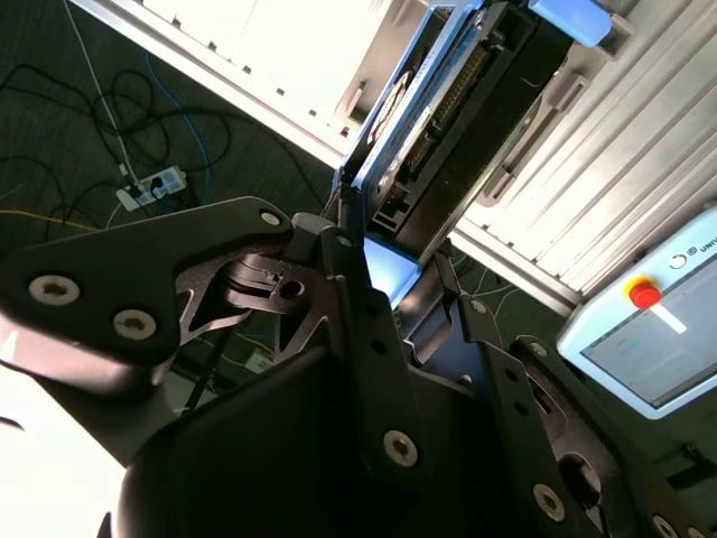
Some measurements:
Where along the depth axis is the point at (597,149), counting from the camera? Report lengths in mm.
Along the camera's viewing axis, the point at (597,149) is 476 mm out.

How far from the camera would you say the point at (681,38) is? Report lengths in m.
The distance from the camera to the point at (681,38) is 0.419 m.

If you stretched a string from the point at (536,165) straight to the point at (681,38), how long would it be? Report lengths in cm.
As the crow flies, the point at (536,165) to the point at (681,38) is 16.9 cm.

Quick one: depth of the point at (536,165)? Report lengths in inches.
The z-distance from the camera to the point at (536,165) is 19.2 in.

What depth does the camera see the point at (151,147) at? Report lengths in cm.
From the lens, the point at (151,147) is about 133.0 cm away.

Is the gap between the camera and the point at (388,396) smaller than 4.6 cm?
no

